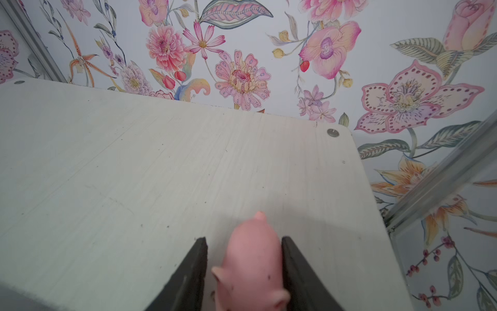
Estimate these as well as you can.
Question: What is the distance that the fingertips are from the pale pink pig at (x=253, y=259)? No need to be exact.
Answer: 2 cm

